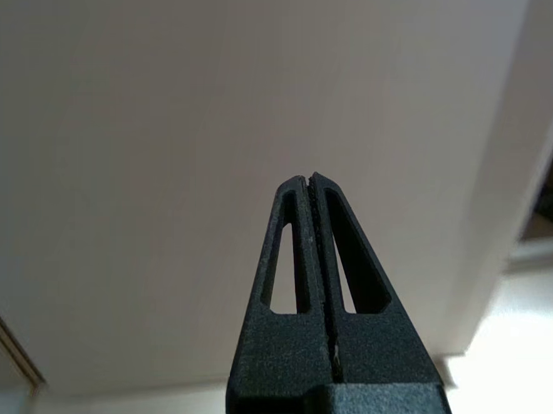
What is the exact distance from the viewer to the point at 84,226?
0.634m

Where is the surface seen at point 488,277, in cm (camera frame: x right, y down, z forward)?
(42.0, 14.0, 81.1)

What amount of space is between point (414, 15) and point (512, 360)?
85.0cm

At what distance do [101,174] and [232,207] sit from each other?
197 millimetres

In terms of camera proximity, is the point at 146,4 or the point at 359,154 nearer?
the point at 146,4

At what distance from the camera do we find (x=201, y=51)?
1.629ft

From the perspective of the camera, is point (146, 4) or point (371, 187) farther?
point (371, 187)

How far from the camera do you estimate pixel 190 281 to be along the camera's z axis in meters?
0.729

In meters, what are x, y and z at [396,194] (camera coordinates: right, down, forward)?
(0.192, -0.020, 0.661)

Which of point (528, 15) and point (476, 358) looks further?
point (476, 358)

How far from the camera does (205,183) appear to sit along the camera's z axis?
61.0 centimetres

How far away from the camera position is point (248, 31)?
19.23 inches

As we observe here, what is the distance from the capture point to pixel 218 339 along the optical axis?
837 millimetres

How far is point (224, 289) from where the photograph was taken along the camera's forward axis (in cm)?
74.9

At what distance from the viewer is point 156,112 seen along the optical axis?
0.536 metres

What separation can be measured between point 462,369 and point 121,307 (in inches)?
30.28

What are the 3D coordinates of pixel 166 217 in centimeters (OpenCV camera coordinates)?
(-17.4, 1.6, 63.8)

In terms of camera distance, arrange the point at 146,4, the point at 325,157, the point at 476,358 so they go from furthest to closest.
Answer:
the point at 476,358
the point at 325,157
the point at 146,4

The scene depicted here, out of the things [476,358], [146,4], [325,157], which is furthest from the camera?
[476,358]

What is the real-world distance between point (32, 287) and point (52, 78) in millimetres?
394

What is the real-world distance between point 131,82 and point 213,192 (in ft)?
0.643

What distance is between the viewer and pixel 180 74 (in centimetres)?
50.9

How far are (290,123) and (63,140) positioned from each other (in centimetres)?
31.0
